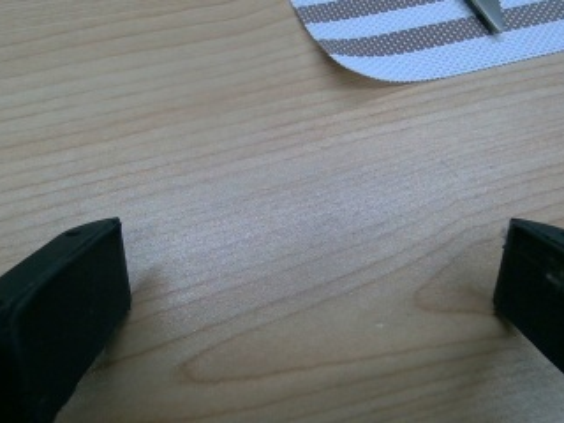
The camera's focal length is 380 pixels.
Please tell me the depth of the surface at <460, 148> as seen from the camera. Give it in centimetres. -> 12.0 cm.
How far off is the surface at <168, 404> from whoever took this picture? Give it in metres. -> The surface at <168, 404> sits about 0.087 m away.
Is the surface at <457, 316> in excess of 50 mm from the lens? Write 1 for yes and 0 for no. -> 1
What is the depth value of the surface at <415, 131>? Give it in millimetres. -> Approximately 122 mm.
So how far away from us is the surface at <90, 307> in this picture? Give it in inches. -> It's about 2.8 in away.
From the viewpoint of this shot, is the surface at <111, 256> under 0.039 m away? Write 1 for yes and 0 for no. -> 0
